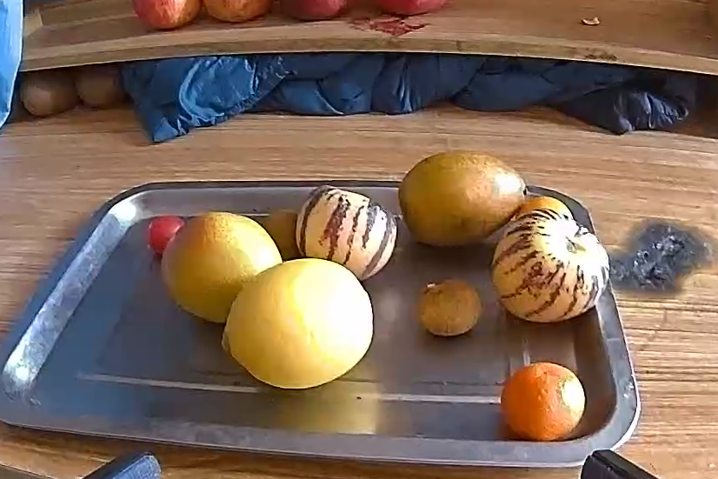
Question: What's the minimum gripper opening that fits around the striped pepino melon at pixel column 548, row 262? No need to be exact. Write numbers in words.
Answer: Five centimetres

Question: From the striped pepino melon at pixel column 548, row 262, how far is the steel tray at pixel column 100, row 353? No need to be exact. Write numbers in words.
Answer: Twenty-two centimetres

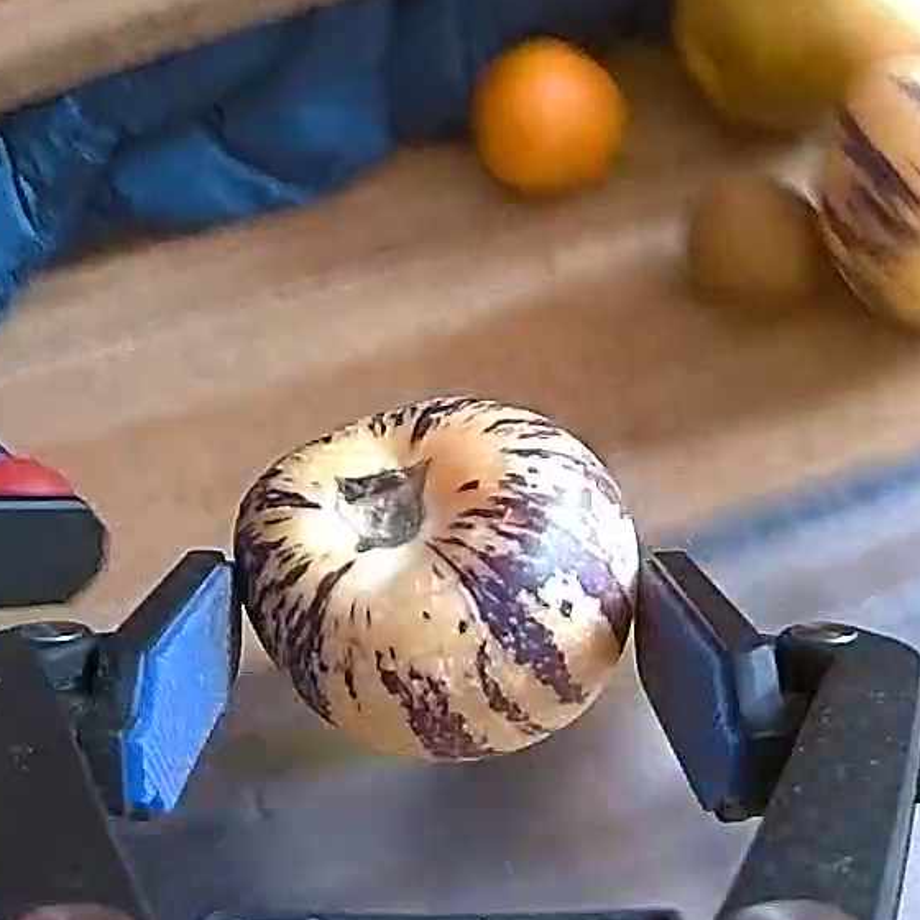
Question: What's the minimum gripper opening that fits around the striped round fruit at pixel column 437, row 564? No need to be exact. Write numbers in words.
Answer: Four centimetres

